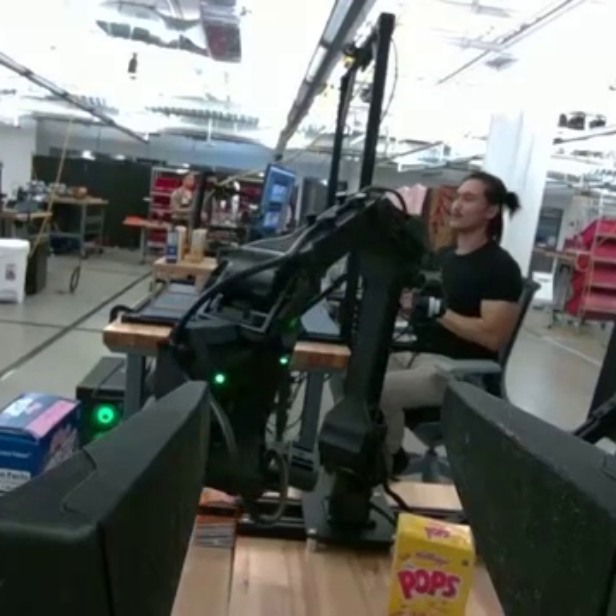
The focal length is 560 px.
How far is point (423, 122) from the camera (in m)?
5.15
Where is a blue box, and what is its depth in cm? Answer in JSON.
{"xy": [26, 438], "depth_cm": 32.8}
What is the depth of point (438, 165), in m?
5.27
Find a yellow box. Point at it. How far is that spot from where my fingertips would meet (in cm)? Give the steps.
Where the fingertips would meet: at (333, 409), depth ≈ 11.0 cm
Yellow box: at (433, 546), depth ≈ 53.6 cm
Forward = object depth − fingertip depth = 53.6 − 11.0 = 42.6 cm
Right of the fingertips ≈ 13.7 cm
Down from the fingertips ≈ 20.8 cm
Distance = √(forward² + right² + down²) = √(42.6² + 13.7² + 20.8²) = 49.3 cm
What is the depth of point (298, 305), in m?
0.49
